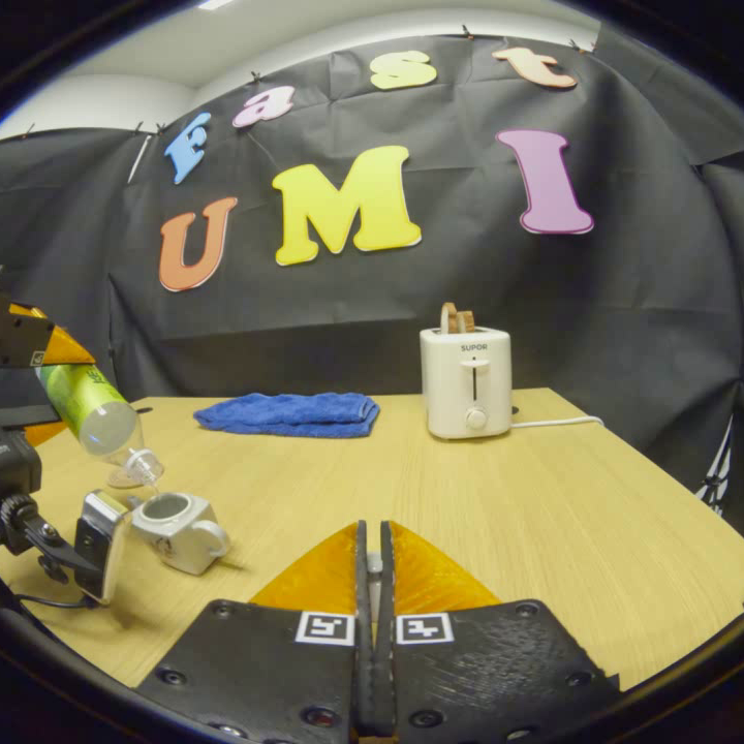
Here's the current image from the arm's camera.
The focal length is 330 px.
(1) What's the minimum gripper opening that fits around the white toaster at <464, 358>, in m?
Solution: ~0.124 m
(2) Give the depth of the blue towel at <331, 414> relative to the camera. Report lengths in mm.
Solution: ~543 mm
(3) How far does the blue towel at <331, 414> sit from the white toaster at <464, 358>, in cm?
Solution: ~24.8 cm
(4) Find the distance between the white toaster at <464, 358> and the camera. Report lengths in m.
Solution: ~0.423 m
